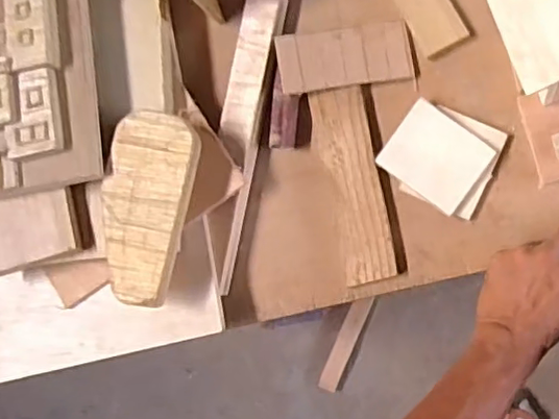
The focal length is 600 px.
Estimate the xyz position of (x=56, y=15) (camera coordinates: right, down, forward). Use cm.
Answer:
(-18.8, -17.1, 59.6)

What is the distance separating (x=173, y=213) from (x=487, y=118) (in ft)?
0.980

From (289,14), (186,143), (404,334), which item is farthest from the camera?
(404,334)

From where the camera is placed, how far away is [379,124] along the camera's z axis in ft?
1.879

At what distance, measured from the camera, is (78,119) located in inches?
23.05

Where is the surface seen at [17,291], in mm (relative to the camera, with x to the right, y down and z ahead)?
(-241, 80, 638)

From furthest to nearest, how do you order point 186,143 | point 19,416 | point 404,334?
1. point 19,416
2. point 404,334
3. point 186,143

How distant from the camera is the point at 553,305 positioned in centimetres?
45.0

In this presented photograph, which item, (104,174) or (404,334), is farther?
(404,334)

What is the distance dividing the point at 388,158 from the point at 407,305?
0.801 metres

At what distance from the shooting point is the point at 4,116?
58.8cm

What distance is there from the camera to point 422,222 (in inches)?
21.74

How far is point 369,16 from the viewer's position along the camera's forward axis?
586 mm

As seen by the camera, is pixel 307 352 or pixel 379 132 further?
pixel 307 352

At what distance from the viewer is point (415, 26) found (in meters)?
0.565

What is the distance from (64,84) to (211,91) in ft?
0.412

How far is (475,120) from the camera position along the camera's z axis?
1.757 feet

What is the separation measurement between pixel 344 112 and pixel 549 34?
8.43 inches

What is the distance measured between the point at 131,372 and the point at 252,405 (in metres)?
0.308

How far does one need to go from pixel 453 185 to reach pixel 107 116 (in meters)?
0.319

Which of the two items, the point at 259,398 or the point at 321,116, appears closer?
the point at 321,116

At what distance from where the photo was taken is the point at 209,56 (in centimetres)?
64.1

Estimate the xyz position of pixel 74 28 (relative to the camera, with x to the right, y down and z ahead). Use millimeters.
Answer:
(-175, -161, 600)
